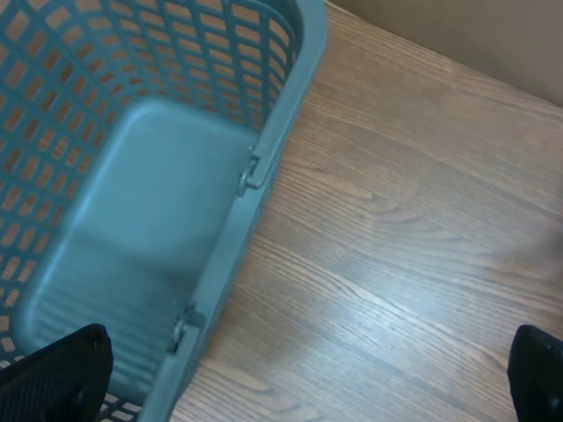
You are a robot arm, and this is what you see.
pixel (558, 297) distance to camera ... 47.9 cm
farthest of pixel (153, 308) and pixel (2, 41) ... Pixel (153, 308)
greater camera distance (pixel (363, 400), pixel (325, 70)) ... Pixel (325, 70)
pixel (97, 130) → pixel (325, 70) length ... 33.1 cm
